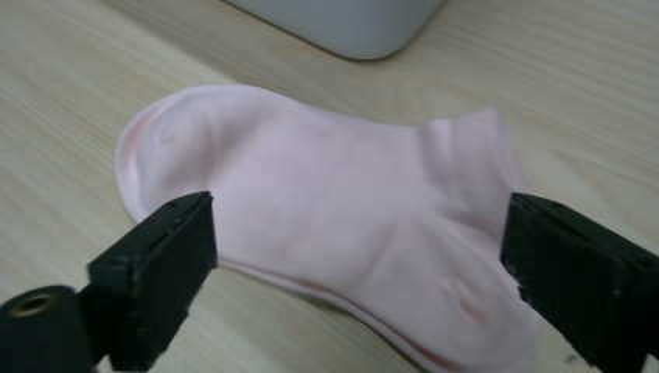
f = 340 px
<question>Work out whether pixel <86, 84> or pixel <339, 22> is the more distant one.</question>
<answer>pixel <86, 84></answer>
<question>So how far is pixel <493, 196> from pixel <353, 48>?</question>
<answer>98 millimetres</answer>
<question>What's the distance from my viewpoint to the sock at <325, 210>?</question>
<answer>150 millimetres</answer>
